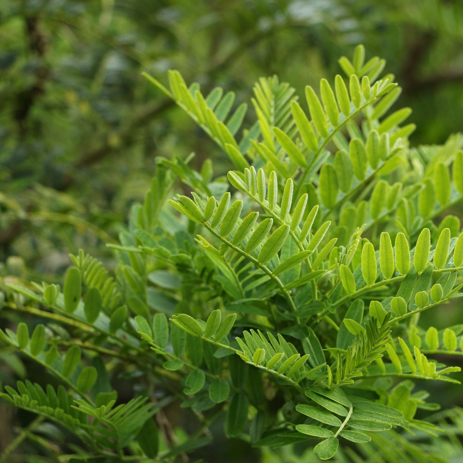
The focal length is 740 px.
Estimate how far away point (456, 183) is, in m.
0.358
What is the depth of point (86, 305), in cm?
33.1
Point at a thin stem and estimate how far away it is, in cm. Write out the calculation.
Pixel: (330, 137)
Endpoints: (297, 190), (392, 89)
Apparent size = √((392 − 297)² + (190 − 89)²) = 139 px
True size ≈ 5.9 cm
Distance = focal length × true size ÷ apparent size = 740 × 5.9 ÷ 139 = 31.4 cm
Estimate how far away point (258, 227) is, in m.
0.274
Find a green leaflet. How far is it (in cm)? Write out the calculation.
Pixel: (316, 112)
Endpoints: (307, 85), (325, 137)
Apparent size = √((325 − 307)² + (137 − 85)²) = 55 px
True size ≈ 2.3 cm
Distance = focal length × true size ÷ apparent size = 740 × 2.3 ÷ 55 = 30.9 cm
